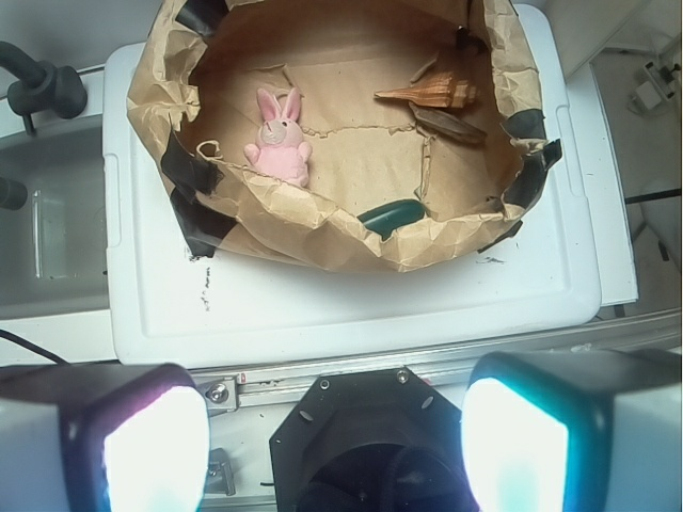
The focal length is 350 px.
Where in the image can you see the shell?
(431, 94)

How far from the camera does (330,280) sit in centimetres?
28.4

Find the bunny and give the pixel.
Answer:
[280,134]

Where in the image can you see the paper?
(289,213)
